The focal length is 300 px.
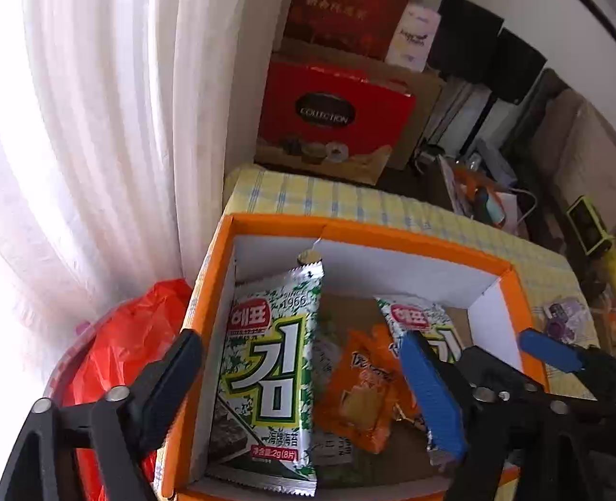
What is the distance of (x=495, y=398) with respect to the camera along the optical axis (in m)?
0.07

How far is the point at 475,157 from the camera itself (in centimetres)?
82.9

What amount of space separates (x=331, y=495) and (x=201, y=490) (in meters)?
0.08

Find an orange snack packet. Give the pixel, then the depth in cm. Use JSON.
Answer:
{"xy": [360, 391], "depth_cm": 18.1}

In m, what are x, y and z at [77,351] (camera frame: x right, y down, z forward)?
(-0.292, 0.127, 0.275)

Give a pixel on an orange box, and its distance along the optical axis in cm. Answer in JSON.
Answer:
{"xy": [365, 233], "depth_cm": 21.2}

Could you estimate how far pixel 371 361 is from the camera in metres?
0.20

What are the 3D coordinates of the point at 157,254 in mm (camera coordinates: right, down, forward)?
(-187, 5, 334)

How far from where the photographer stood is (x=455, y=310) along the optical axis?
267mm

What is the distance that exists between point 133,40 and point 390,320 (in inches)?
10.90

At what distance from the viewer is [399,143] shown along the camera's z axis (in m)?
0.66

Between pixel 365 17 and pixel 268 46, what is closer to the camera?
pixel 268 46

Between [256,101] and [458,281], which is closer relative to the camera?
[458,281]

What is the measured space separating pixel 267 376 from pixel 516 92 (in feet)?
3.36

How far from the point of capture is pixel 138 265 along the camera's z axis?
13.14 inches

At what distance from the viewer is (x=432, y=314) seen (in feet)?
0.77

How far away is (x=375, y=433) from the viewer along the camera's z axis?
0.548 feet

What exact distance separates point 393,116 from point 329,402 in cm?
51.9

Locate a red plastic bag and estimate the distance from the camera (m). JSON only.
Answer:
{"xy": [121, 353], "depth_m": 0.262}

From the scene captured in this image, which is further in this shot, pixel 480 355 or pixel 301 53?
pixel 301 53
